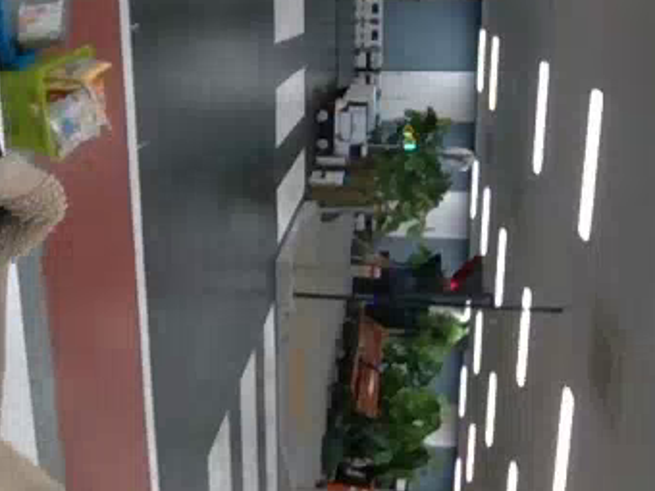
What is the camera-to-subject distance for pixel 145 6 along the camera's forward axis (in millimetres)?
3213

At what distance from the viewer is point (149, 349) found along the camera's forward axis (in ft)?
11.449

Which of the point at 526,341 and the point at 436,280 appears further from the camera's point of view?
the point at 526,341

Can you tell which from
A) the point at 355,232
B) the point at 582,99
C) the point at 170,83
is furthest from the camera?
the point at 355,232

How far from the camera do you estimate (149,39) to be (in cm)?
326.6

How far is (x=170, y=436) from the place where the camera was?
391.8 cm

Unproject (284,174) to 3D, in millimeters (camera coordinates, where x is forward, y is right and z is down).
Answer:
(7319, -425, -694)

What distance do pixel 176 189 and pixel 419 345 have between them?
9744 mm

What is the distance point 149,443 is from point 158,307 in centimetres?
63.6

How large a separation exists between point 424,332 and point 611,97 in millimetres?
7773

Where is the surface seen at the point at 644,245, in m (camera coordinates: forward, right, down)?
(5.137, 2.054, -0.008)

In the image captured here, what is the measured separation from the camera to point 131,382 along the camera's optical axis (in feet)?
10.732

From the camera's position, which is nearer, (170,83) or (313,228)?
(170,83)

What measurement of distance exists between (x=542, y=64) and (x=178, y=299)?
6.212 m

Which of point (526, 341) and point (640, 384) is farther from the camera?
point (526, 341)

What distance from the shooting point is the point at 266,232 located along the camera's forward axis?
6.504 meters

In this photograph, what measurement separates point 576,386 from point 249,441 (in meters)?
2.937

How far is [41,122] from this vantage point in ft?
6.340

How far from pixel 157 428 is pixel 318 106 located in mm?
6657

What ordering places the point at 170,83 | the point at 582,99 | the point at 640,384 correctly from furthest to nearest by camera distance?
the point at 582,99, the point at 640,384, the point at 170,83

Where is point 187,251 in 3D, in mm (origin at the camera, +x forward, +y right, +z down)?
(4094, -762, 31)

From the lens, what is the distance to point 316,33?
362.67 inches

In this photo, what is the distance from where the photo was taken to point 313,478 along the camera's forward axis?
31.842 feet
